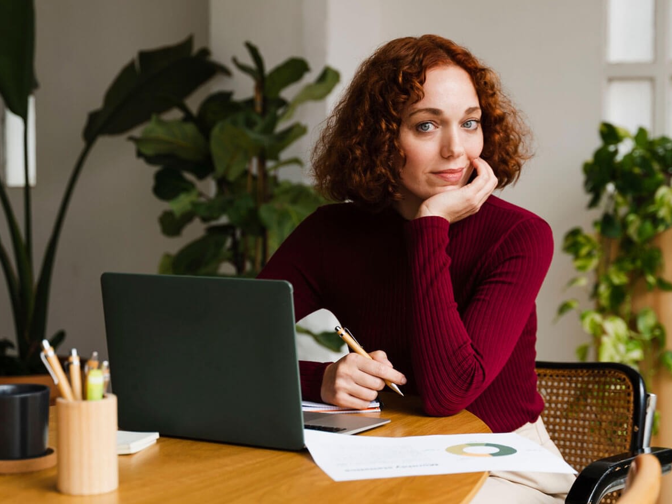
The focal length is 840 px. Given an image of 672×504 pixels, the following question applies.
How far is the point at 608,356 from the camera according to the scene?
9.91 feet

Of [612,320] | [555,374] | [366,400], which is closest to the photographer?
[366,400]

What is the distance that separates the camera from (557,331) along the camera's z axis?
3354 mm

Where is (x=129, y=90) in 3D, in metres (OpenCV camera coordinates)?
(-0.81, -0.64, 3.33)

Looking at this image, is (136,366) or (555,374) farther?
(555,374)

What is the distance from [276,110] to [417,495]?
223cm

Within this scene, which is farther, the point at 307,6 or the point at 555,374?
the point at 307,6

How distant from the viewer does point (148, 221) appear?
3976 mm

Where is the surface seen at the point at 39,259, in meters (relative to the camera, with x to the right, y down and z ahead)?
(-1.51, 0.04, 4.30)

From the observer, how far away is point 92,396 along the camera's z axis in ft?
3.17

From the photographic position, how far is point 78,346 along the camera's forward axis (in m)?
4.25

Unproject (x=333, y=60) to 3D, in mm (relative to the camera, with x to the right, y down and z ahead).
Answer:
(-9, -752, 3307)

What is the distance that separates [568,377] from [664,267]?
1.48m

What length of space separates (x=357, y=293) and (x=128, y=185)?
254 cm

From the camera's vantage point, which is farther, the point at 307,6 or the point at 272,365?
the point at 307,6

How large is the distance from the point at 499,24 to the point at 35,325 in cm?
220

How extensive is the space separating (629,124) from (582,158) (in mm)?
272

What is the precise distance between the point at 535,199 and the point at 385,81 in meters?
1.77

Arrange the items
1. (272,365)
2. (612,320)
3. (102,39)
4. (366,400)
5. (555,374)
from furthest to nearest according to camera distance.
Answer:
(102,39)
(612,320)
(555,374)
(366,400)
(272,365)

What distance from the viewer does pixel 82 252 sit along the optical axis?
163 inches

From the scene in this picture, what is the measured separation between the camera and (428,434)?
4.09ft

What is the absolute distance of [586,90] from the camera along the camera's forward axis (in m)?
3.30

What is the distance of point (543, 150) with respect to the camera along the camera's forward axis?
131 inches
